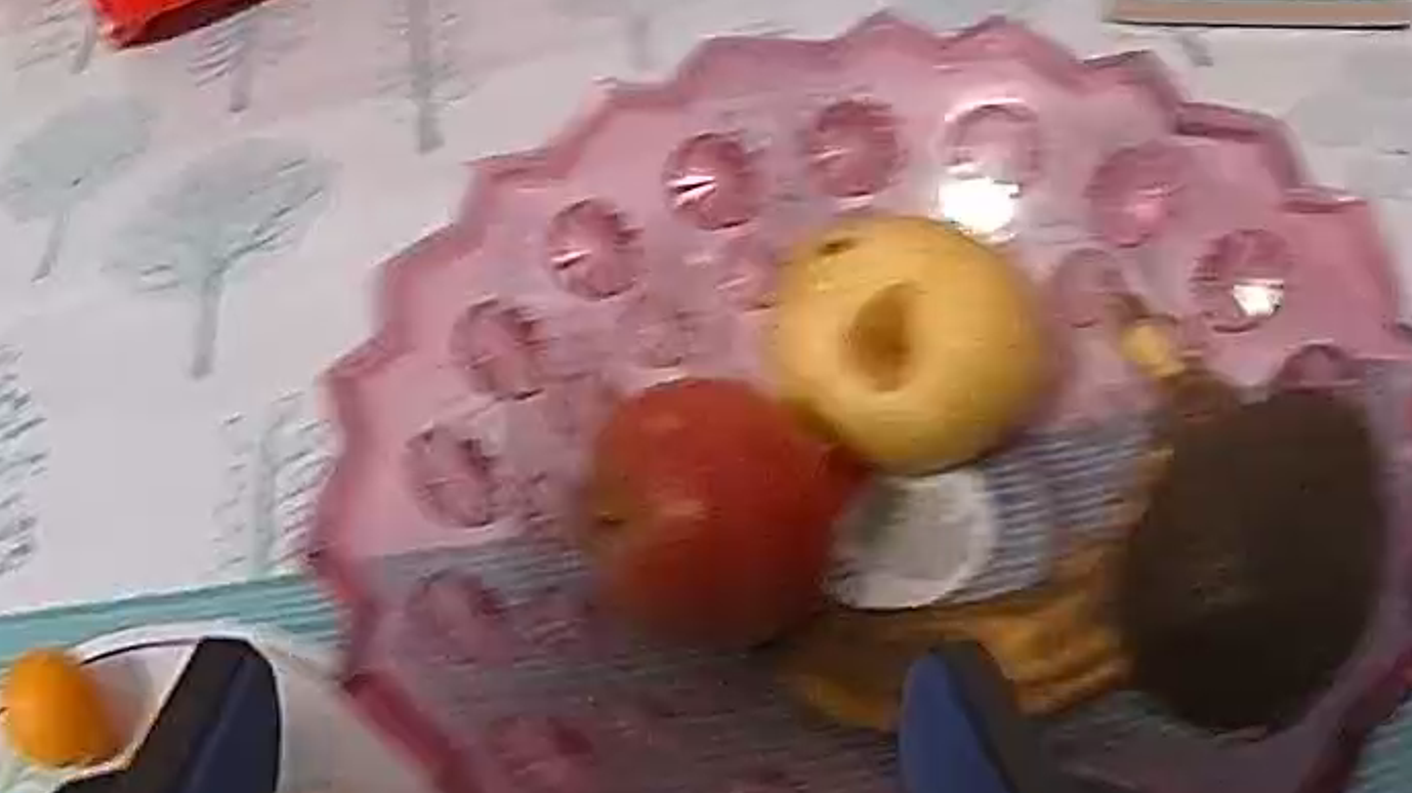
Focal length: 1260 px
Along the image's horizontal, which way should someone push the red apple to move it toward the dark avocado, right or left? Right.
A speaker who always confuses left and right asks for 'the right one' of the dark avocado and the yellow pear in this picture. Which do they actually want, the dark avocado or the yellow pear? The yellow pear.
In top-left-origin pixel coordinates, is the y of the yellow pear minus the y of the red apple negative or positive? Negative.
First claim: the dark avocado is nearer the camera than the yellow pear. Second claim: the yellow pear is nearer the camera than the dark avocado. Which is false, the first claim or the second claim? The second claim.
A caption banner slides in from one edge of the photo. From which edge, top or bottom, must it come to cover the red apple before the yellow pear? Bottom.
